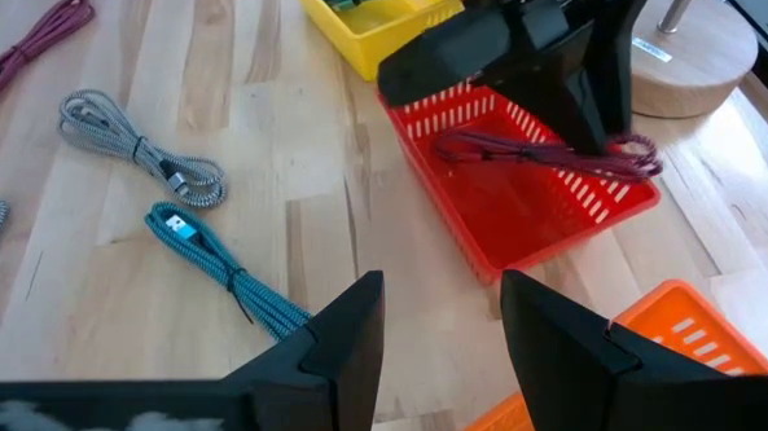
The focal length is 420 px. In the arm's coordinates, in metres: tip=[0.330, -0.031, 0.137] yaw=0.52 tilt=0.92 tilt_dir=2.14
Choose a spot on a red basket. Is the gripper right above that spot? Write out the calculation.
Red basket: at (518, 198)
Going straight down, the gripper lands at: (448, 395)
Error right in the image ≈ 0.054 m
Error up in the image ≈ 0.129 m
Image right, in the arm's axes = (cos(yaw), sin(yaw)) = (cos(0.52), sin(0.52)) = (0.868, 0.497)
Image up, in the arm's axes = (-sin(yaw), cos(yaw)) = (-0.497, 0.868)
Move = error right × image right + error up × image up = 0.054 × (0.868, 0.497) + 0.129 × (-0.497, 0.868) = (-0.017, 0.139) m
Goal = tip + move = (0.330, -0.031) + (-0.017, 0.139) = (0.313, 0.108) m
Length of the move = √((-0.017)² + 0.139²) = 0.140 m
Lined up (within 0.02 m)? 0.140 ≥ 0.02, so no
